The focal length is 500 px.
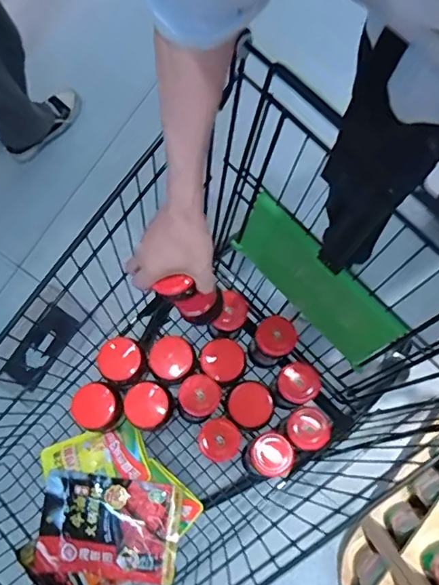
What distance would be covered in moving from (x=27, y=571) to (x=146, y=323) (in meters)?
0.483

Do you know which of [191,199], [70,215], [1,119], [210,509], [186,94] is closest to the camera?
[186,94]

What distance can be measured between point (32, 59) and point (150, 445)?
48.89 inches

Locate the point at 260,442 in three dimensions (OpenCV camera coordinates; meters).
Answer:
(0.064, 0.233, 0.765)

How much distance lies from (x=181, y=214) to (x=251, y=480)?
59.5cm

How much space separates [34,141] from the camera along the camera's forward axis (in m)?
1.500

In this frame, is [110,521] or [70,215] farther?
[70,215]

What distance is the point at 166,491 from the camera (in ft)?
2.693

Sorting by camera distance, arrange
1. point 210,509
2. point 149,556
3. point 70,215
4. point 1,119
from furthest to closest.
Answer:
point 70,215, point 1,119, point 210,509, point 149,556

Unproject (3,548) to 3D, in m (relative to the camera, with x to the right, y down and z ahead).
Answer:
(-0.343, 0.405, 0.766)

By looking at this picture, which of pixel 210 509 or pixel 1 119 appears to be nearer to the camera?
pixel 210 509

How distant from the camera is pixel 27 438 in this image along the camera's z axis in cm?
89.7

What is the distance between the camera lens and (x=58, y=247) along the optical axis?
5.016ft

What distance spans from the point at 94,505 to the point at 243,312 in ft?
1.337

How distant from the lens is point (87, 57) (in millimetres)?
1609

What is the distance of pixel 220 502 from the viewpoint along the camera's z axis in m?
0.895

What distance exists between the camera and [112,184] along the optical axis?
157.2 centimetres

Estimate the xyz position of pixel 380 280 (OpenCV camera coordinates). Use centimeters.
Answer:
(37.6, -2.6, 117.0)

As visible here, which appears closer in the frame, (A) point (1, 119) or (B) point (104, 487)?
(B) point (104, 487)

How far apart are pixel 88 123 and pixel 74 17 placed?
1.058 ft

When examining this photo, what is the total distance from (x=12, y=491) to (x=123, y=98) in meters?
1.296

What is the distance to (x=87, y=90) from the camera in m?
1.620

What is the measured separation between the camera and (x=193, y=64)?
463mm
